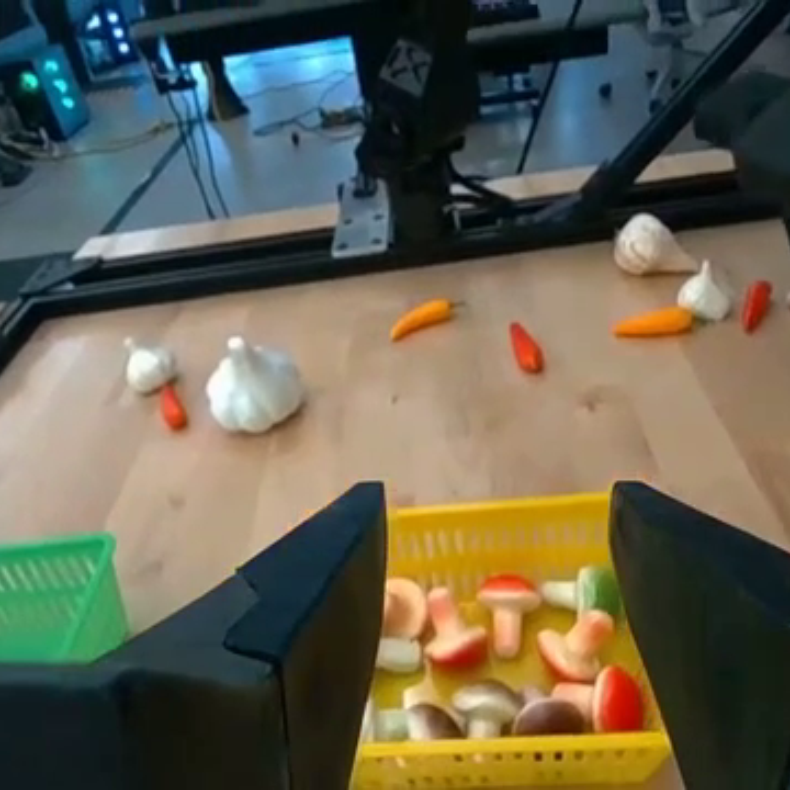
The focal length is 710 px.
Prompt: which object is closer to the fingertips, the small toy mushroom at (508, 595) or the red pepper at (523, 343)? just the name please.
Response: small toy mushroom

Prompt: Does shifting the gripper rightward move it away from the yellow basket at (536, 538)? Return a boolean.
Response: false

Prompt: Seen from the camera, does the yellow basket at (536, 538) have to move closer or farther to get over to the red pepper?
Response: farther

